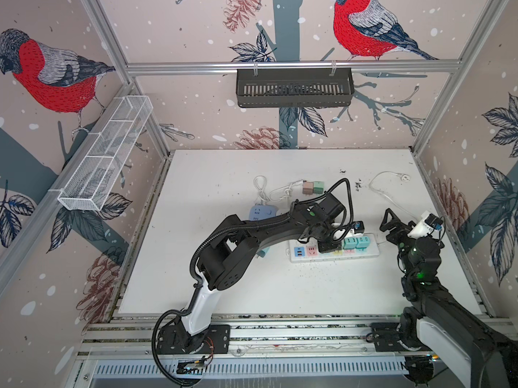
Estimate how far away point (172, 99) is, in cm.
107.4
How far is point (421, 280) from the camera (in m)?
0.677
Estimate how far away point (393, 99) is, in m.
1.078
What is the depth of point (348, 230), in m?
0.752
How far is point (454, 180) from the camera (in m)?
1.004
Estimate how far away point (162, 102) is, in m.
1.083
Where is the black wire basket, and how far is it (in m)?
(277, 88), 1.076 m
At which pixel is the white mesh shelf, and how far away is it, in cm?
(126, 114), 92.6 cm
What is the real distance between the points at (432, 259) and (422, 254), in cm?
2.3
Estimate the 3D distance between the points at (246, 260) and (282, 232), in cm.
11.8
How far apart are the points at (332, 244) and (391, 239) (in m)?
0.174
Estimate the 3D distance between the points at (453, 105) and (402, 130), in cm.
22.5
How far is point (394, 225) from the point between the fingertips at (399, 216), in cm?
10.1
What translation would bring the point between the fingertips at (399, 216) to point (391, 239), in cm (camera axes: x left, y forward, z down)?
5.5, -7.1, 5.9
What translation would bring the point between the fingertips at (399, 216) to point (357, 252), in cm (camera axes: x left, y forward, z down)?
12.4, 3.6, 12.8
